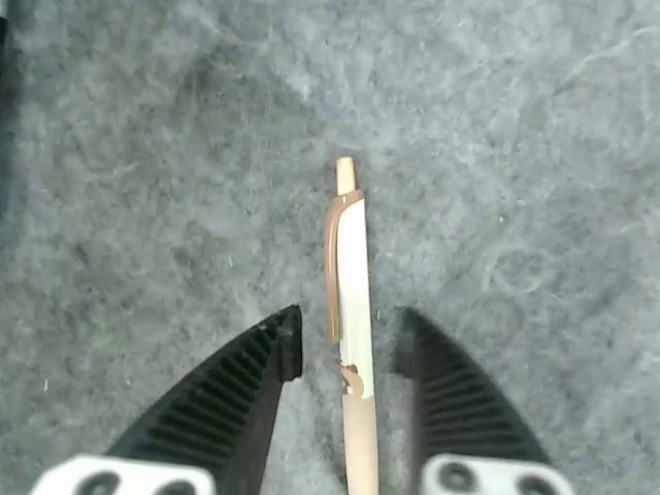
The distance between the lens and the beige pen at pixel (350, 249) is 149 mm.
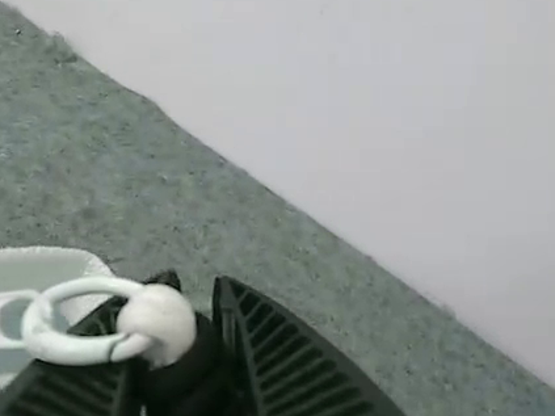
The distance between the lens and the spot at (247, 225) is 442 mm.
